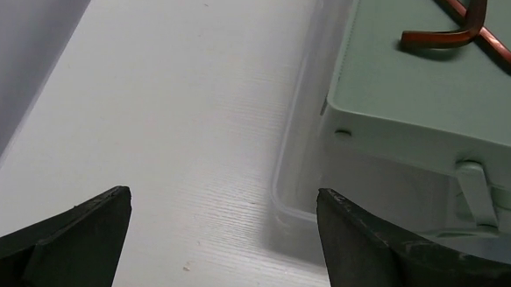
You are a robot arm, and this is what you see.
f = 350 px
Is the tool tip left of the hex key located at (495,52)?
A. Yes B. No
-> A
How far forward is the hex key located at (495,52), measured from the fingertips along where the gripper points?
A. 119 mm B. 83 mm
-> A
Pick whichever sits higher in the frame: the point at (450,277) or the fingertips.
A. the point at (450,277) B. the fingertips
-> B
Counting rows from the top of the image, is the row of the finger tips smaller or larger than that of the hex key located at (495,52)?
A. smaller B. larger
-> B
